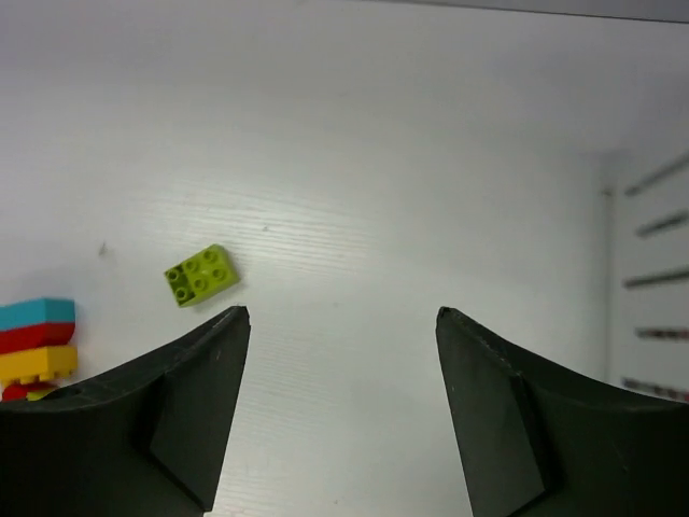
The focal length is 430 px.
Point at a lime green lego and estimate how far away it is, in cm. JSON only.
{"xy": [207, 274], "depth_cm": 32.8}
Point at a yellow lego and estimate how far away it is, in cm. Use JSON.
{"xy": [37, 365], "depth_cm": 31.8}
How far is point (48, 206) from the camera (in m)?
0.37
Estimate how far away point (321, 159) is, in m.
0.35
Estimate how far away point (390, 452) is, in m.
0.31
